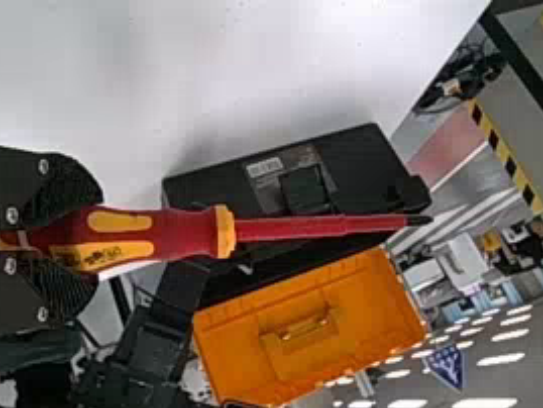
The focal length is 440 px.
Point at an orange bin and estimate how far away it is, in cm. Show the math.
Location: (289, 338)
Endpoints: (206, 370), (409, 297)
Size in pixels = √((409 − 206)² + (370 − 297)²) = 216 px
Actual size ≈ 35.9 cm
Distance from the camera = focal length × actual size / size in pixels = 440 × 35.9 / 216 = 73.1 cm
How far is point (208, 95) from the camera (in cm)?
44.5
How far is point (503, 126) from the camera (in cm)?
241.6
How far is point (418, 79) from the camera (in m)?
0.578
